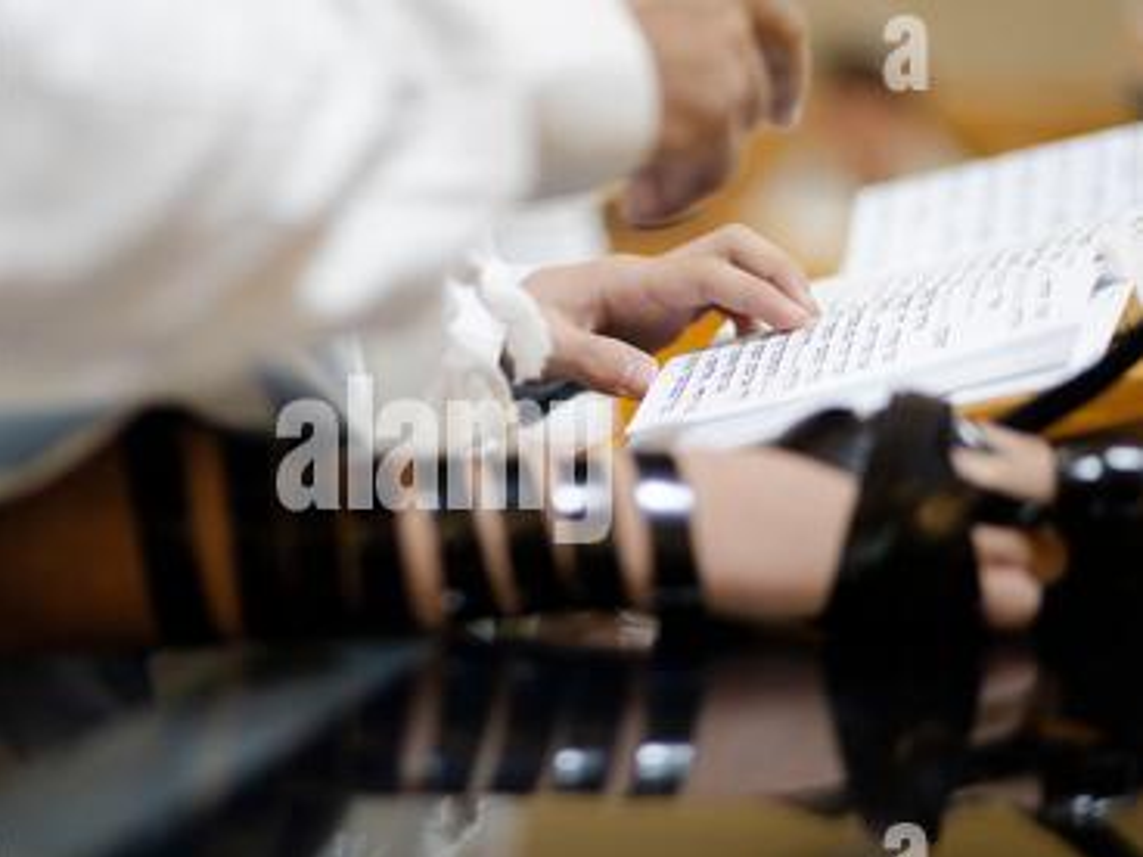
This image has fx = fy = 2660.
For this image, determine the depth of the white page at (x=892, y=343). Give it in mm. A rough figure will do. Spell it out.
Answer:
One thousand sixty-four millimetres.
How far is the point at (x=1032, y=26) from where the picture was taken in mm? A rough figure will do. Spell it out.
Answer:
One thousand four hundred thirty-nine millimetres.
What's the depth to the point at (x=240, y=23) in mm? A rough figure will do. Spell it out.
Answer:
Eight hundred fifty-nine millimetres.
